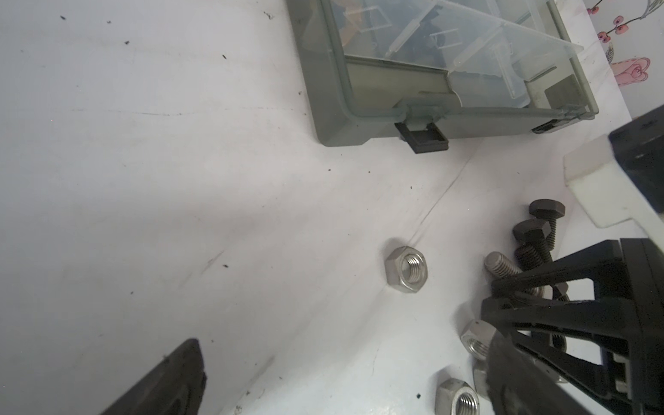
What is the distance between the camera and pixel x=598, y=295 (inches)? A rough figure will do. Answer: 7
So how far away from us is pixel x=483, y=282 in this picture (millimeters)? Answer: 217
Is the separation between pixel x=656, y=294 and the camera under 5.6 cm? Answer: No.
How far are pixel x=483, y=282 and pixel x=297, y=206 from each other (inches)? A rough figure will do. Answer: 6
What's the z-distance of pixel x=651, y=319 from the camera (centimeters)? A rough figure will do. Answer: 13
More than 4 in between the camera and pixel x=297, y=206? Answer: Yes.
